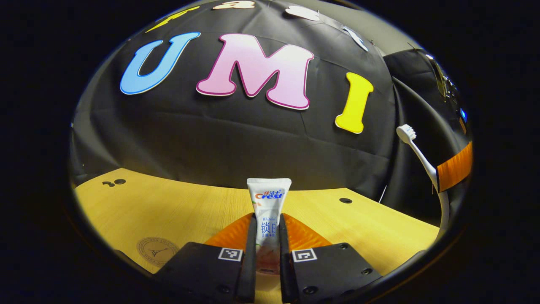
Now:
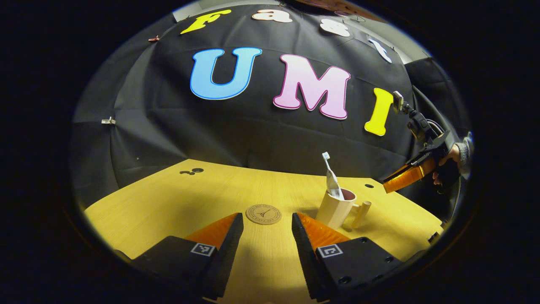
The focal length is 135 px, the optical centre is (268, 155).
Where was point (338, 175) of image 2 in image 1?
[299, 188]
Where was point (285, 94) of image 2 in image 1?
[214, 77]
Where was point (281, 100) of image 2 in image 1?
[207, 85]
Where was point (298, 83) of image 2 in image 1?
[236, 62]
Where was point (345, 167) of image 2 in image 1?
[310, 177]
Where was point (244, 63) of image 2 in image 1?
[175, 48]
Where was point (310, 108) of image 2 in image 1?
[251, 93]
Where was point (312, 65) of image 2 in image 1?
[261, 43]
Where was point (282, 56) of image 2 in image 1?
[223, 36]
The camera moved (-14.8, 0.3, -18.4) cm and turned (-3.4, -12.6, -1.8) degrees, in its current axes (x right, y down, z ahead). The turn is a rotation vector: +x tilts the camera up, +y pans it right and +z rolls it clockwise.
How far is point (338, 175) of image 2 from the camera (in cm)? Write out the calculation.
In image 1: (299, 188)
Lens distortion: too large to triangulate
Depth ≈ 68.8 cm
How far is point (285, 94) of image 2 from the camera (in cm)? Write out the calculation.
In image 1: (214, 77)
Lens distortion: too large to triangulate
Depth ≈ 51.7 cm
